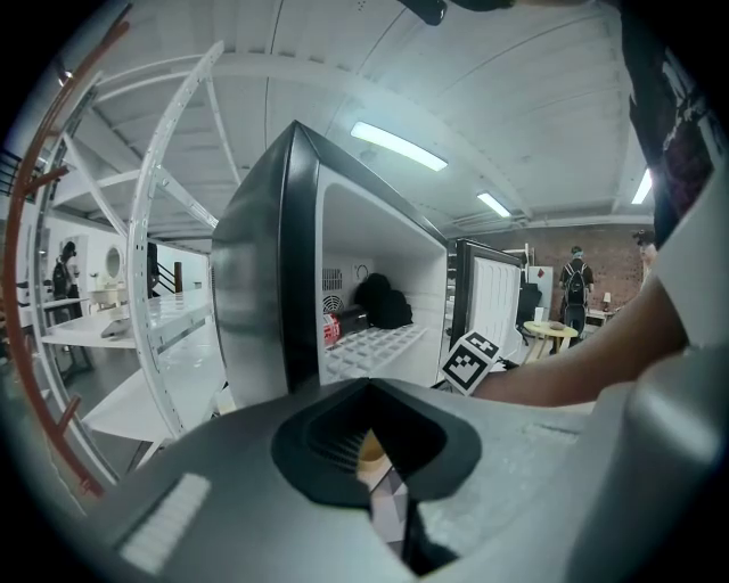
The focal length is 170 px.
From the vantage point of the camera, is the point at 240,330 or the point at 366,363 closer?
the point at 240,330

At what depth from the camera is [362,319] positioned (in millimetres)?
375

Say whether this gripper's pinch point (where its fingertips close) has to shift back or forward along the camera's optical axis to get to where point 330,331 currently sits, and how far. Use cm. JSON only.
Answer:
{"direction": "forward", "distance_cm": 16.8}

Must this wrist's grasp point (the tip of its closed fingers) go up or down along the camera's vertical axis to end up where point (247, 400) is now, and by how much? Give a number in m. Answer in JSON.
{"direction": "down", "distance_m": 0.077}

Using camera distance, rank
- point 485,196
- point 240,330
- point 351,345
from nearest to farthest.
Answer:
1. point 240,330
2. point 351,345
3. point 485,196

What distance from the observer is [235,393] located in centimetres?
23.7

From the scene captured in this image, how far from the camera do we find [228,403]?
396mm

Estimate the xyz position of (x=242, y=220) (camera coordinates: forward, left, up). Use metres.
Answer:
(0.118, 0.101, 0.060)

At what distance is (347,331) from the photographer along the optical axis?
1.115 feet

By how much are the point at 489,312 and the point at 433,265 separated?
230 mm

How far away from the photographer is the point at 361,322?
1.221 feet

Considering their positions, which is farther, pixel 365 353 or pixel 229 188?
pixel 229 188

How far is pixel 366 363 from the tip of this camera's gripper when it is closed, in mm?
144

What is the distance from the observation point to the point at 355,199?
0.129m

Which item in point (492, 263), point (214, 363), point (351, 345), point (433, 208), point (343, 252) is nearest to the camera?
point (351, 345)

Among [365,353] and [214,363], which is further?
[214,363]

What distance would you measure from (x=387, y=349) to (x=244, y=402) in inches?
9.51

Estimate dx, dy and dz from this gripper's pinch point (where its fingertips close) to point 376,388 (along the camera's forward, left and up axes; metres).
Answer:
(-0.015, 0.001, -0.004)

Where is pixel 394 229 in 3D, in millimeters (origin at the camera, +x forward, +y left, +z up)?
(215, -39, 82)

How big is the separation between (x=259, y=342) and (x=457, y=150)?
2803mm

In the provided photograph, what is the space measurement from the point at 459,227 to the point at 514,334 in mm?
4487

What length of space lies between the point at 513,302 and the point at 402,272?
0.465 m

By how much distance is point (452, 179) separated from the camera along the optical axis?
241.5 centimetres

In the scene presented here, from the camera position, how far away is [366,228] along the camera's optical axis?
209 mm

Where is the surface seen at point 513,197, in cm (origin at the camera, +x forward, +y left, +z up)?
(251.2, -292.8, 187.9)

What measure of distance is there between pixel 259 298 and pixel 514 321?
0.766 meters

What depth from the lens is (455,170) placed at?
2156 mm
